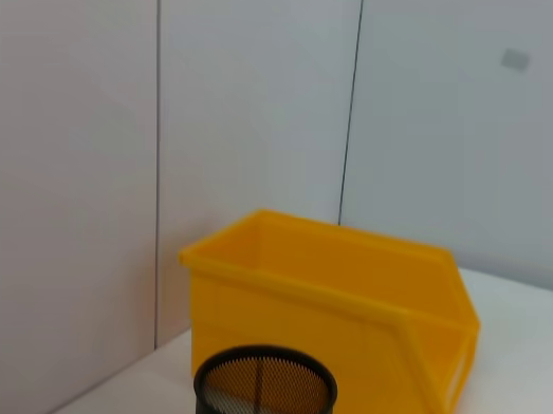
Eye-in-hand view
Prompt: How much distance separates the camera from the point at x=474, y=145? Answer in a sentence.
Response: I'd say 82.3 centimetres.

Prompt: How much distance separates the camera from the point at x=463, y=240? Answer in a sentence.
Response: I'd say 85.7 centimetres.

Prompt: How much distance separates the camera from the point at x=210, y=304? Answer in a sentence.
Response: I'd say 51.2 centimetres.

